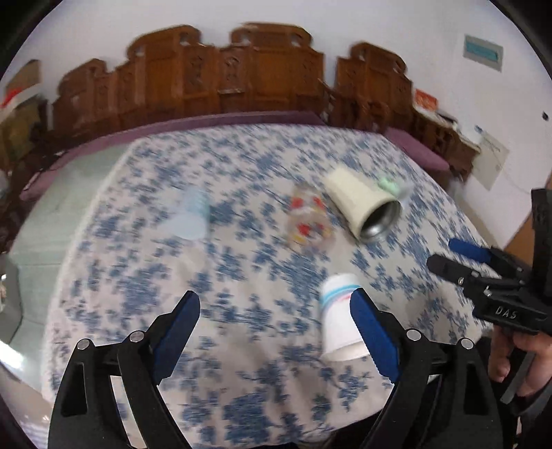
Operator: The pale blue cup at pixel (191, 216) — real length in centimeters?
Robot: 7.9 cm
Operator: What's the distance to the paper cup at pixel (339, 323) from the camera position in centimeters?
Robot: 19.1 cm
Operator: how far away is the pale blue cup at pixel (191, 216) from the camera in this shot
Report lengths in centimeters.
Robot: 28.3 cm
